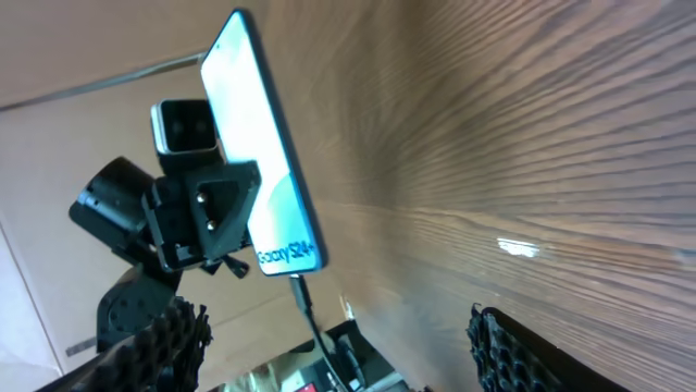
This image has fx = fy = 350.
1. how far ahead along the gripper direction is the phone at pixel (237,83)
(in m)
0.160 meters
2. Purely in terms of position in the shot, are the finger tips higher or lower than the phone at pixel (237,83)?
lower
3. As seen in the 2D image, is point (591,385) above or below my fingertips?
below
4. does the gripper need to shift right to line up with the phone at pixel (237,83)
nope
